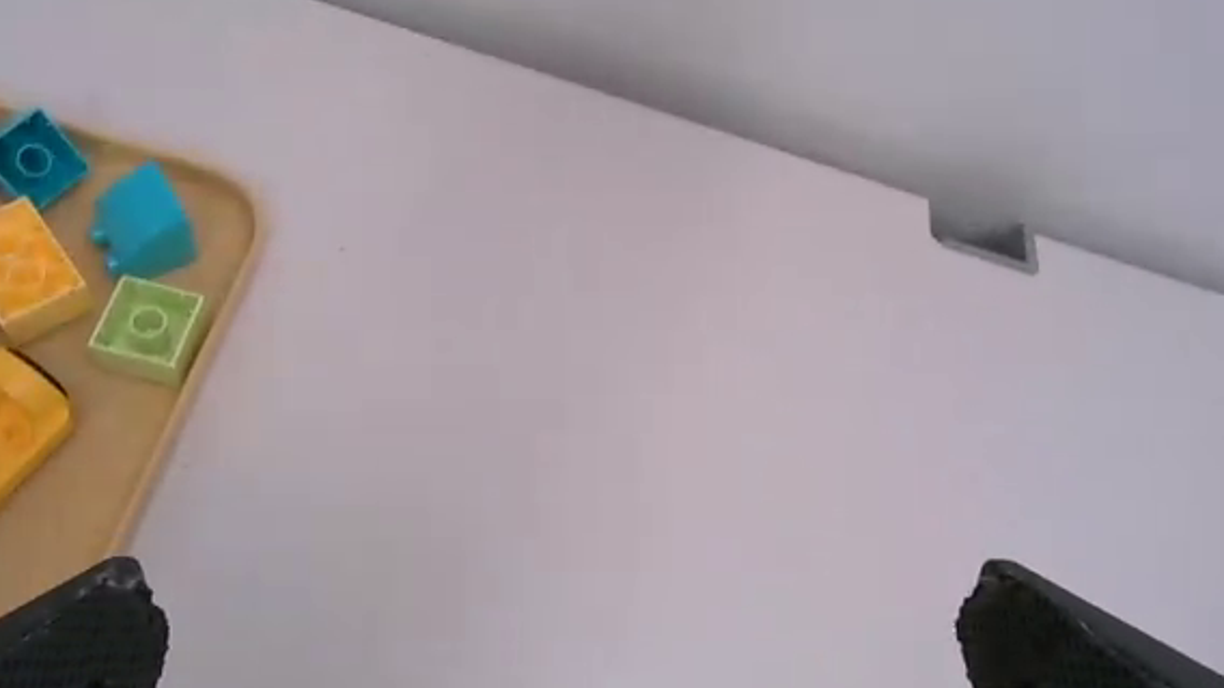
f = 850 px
The light green block at (x=149, y=328) is at a depth of 32 cm.
A grasp on the light green block at (x=149, y=328) requires a jaw opening of about 4 cm.
From the yellow-orange block at (x=20, y=270) to the light green block at (x=149, y=328) it is 5 cm.
